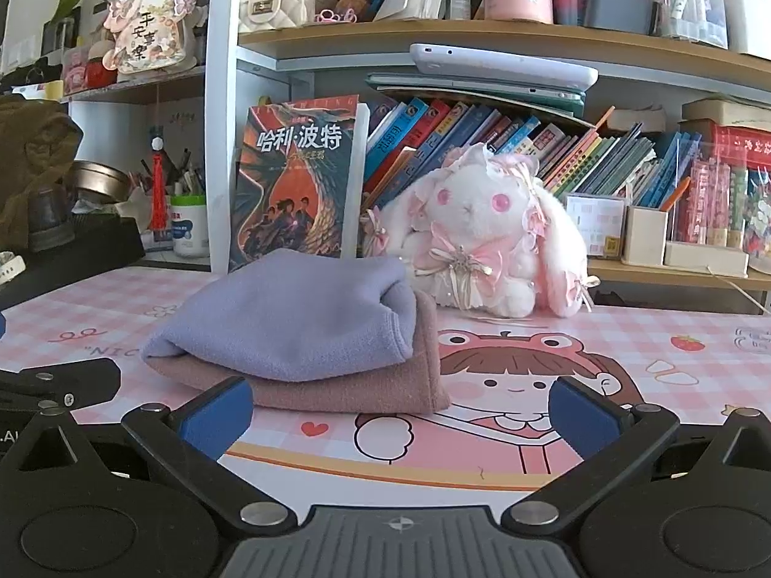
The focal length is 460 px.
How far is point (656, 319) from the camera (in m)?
0.455
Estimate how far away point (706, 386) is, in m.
0.300
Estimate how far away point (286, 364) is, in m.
0.265
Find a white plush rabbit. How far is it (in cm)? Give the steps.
Location: (481, 237)
Opposite edges: (428, 173), (530, 313)
Size in the image = √((530 - 428)² + (313 - 173)²) = 173 px
Physical size ≈ 18.0 cm
Distance from the camera = focal length × physical size / size in the image = 460 × 18.0 / 173 = 47.9 cm
